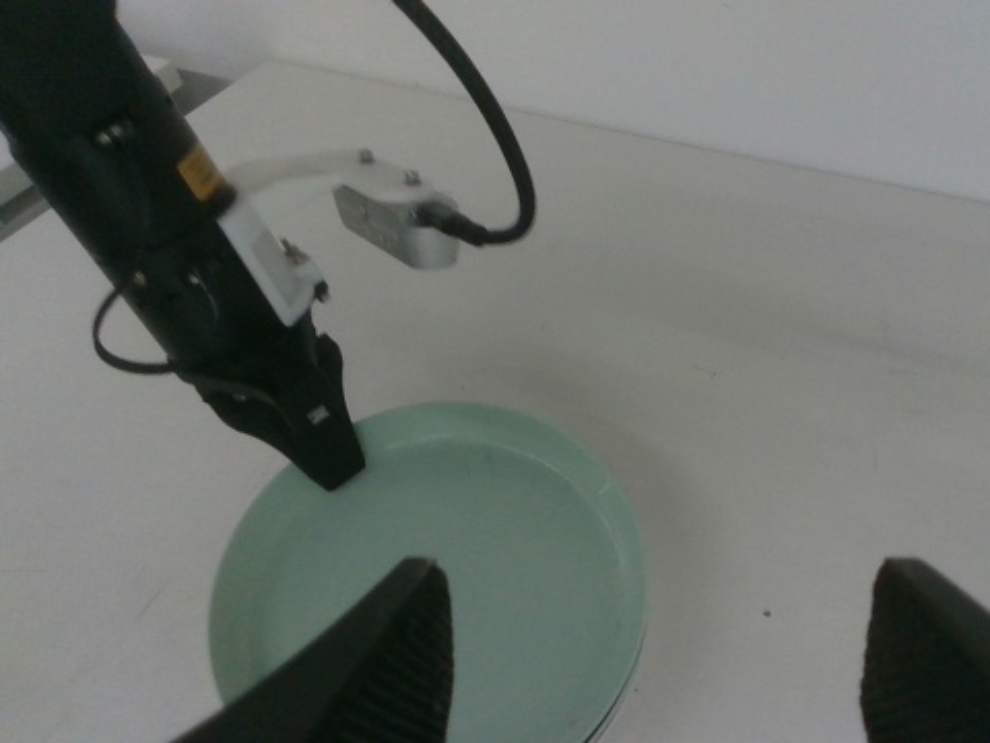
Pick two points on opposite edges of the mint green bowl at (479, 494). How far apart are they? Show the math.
True span ≈ 19.1 cm
Opposite edges: (235, 531), (645, 605)
Span in the image = √((645 - 235)² + (605 - 531)²) = 417 px
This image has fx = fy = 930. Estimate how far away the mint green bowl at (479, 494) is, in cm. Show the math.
Distance = focal length × true span / span in the image = 930 × 19.1 / 417 = 42.6 cm
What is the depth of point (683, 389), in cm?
52.1
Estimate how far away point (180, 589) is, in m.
0.461
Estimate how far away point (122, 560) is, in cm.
47.8
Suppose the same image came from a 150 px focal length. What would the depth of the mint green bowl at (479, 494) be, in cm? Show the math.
Distance = focal length × true span / span in the image = 150 × 19.1 / 417 = 6.9 cm
